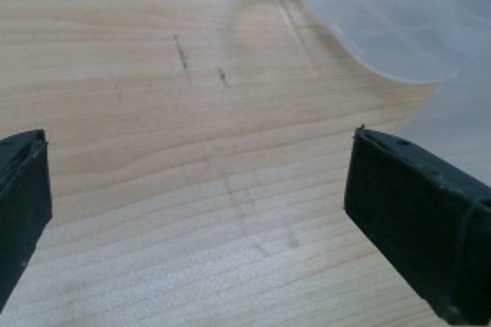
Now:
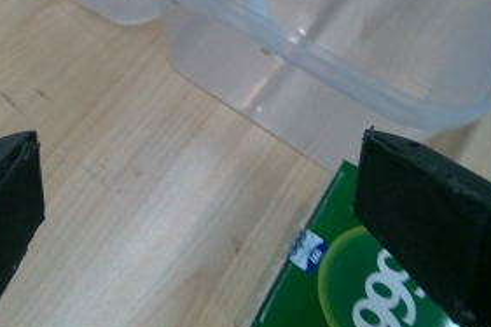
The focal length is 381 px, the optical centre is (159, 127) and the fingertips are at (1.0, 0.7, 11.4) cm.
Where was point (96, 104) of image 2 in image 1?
[279, 127]
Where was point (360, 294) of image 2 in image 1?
out of view
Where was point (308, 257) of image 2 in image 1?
out of view
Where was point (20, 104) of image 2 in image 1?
[192, 69]
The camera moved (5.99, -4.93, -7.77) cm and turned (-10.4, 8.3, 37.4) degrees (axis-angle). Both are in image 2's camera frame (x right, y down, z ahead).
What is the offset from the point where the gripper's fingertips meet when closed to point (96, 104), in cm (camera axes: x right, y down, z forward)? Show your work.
In image 1: (279, 127)
Lens distortion: small
Without the rotation = (279, 127) rotated by (10.4, -8.3, -37.4) degrees = (181, 7)
Disparity in y = 7 − 104 = -97 px
Pixels from centre = 7 − 127 = -120 px
Depth = (focal length × move down − pixels from centre × move ahead) / disparity = (381 × (-4.93) − (-120) × (-7.77)) / (-97) = (-1878.33 − 932.4) / (-97) = -2810.73 / (-97) = 29.0 cm
Right of the camera = (x − centre x) × depth / focal length = (96 − 159) × 29.0 / 381 = -4.8 cm
Down from the camera = (y − centre y) × depth / focal length = (104 − 127) × 29.0 / 381 = -1.8 cm
From the fingertips = (right, down, depth) − fingertips = (-4.8, -1.8, 29.0) − (1.0, 0.7, 11.4) = (-5.8, -2.5, 17.6) cm
Is that point where the fingertips would close? no
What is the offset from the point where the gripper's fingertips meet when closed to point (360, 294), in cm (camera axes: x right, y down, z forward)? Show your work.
In image 1: out of view, so can't triangulate
Estimated depth ≈ 14.7 cm
Right of the camera ≈ 7.9 cm
Down from the camera ≈ 6.5 cm
From the fingertips = (right, down, depth) − fingertips = (7.9, 6.5, 14.7) − (1.0, 0.7, 11.4) = (6.9, 5.8, 3.3) cm
Is that point where the fingertips would close? no
